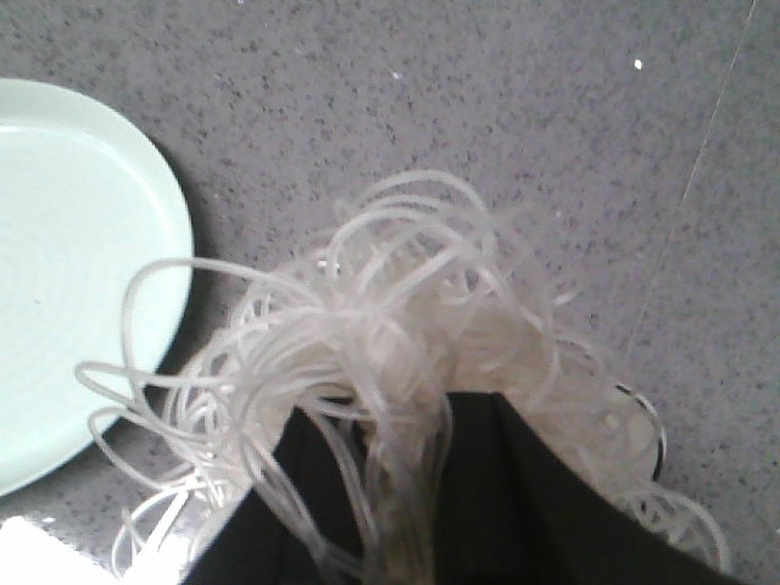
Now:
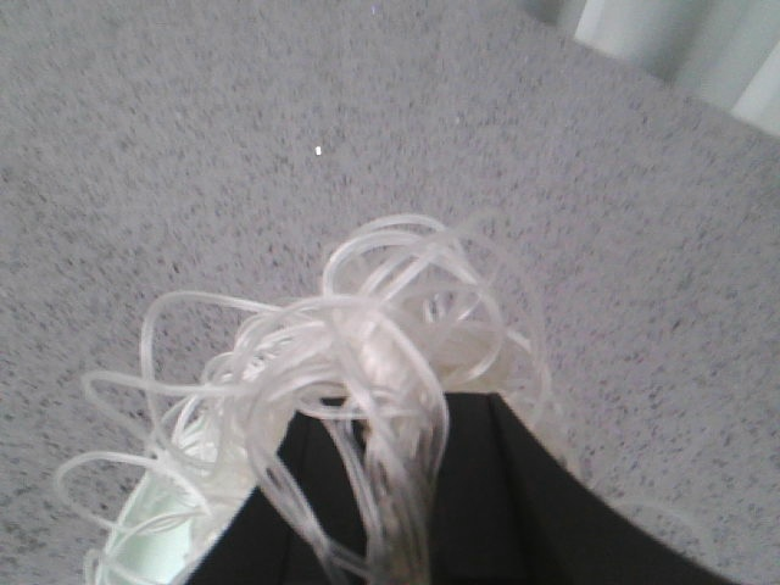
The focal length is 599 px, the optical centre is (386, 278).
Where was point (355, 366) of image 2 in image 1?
moved
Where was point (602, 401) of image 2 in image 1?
[221, 93]
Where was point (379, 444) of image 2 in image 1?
moved
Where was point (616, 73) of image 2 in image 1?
out of view
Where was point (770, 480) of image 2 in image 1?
[370, 129]
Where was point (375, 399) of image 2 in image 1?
moved
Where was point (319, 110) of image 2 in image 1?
out of view
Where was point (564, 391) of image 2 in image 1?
[184, 91]
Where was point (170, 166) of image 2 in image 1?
out of view
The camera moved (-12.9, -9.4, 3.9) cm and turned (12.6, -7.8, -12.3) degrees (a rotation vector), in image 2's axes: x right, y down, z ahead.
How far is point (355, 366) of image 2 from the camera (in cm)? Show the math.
Same point in image 1: it moved, so can't triangulate
Depth ≈ 12.7 cm
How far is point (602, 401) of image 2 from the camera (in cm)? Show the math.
Same point in image 1: (221, 93)
Lens distortion: small
With the camera's turn undone = (221, 93) rotated by (-12.6, 7.8, 12.3) degrees = (338, 212)
Shift in x = 338 − 602 = -264 px
Pixels from centre = 338 − 386 = -48 px
Depth = (focal length × move right − pixels from centre × move ahead) ÷ shift = (599 × (-12.9) − (-48) × 3.9) ÷ (-264) = (-7727.1 − (-187.2)) ÷ (-264) = -7539.9 ÷ (-264) = 28.6 cm
